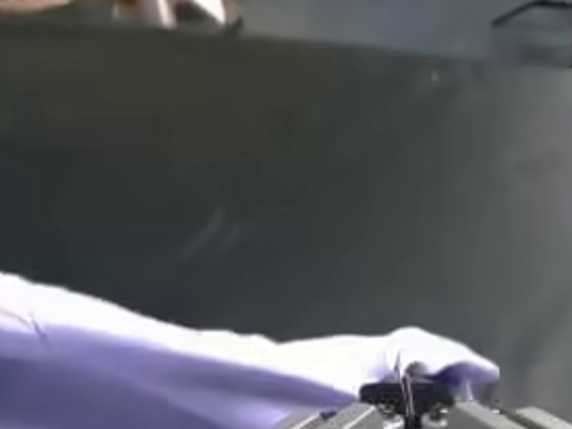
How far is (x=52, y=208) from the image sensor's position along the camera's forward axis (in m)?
0.470

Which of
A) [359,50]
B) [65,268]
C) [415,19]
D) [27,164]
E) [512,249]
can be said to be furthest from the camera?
[415,19]

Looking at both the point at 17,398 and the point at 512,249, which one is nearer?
the point at 17,398

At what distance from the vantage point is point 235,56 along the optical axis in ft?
1.969

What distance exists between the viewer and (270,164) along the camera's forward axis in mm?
475

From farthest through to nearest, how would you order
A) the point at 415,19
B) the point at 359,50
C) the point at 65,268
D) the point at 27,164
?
the point at 415,19 > the point at 359,50 > the point at 27,164 > the point at 65,268

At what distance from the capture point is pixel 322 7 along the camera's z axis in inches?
101.61

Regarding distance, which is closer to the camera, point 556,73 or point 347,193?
point 347,193

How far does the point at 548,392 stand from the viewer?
30.7cm

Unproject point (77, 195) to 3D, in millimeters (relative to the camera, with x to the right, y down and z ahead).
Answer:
(-137, -12, 477)

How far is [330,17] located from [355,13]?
95mm

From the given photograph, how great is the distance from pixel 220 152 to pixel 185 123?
0.052 metres

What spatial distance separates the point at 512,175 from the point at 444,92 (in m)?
0.112

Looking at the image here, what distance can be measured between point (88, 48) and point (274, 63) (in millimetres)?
180

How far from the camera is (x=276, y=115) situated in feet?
1.709

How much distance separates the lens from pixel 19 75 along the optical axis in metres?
0.621

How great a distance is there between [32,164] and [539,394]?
1.252 feet

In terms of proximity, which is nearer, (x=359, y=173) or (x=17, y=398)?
(x=17, y=398)

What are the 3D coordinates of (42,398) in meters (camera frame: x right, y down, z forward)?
(-0.110, 0.085, 0.325)

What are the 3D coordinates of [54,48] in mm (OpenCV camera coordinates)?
(-208, -151, 656)

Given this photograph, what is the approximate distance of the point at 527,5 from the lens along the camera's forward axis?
2243 millimetres

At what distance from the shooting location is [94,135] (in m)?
0.531

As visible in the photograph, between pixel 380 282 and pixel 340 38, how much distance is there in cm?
209.6
